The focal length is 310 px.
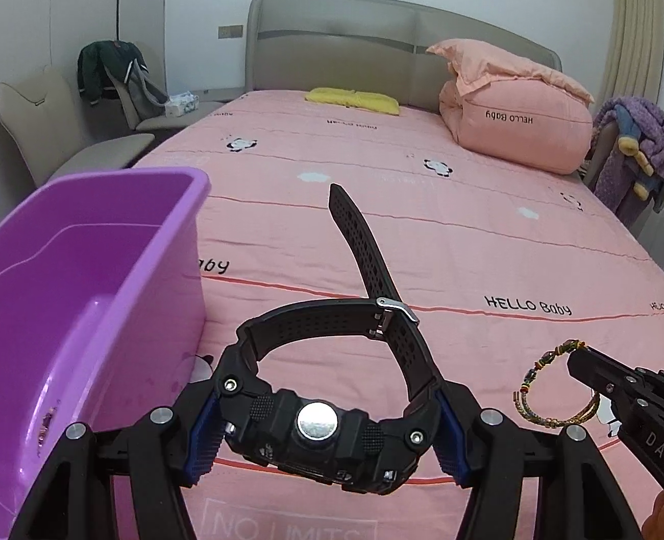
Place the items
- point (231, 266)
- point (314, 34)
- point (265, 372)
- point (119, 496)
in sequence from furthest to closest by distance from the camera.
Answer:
1. point (314, 34)
2. point (231, 266)
3. point (265, 372)
4. point (119, 496)

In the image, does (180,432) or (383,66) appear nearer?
(180,432)

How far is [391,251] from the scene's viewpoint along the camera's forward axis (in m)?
0.526

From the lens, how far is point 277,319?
0.329 ft

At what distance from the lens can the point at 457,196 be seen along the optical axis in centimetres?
73.6

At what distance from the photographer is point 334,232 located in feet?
1.805

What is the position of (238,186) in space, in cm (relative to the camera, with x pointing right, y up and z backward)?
(-20.6, 18.5, -65.4)

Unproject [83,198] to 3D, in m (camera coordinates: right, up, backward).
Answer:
(-0.302, 0.089, -0.285)

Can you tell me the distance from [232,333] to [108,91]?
1508 millimetres

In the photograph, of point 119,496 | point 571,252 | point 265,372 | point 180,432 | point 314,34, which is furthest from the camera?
point 314,34

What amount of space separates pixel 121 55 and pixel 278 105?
82.5 centimetres

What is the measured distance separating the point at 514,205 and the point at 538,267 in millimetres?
298

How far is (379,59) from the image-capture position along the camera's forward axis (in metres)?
1.412

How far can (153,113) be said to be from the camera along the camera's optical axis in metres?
1.215

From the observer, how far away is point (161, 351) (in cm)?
22.2

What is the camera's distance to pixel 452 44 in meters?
0.958

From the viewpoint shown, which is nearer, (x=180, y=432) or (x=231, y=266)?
(x=180, y=432)

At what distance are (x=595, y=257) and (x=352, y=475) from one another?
2.945 feet

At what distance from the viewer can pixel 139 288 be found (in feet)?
0.515

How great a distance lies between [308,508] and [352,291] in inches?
11.50

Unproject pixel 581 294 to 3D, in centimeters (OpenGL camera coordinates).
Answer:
(51.2, -4.8, -49.1)

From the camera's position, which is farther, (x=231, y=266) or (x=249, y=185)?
(x=249, y=185)

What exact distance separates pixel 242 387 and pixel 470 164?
3.607 ft
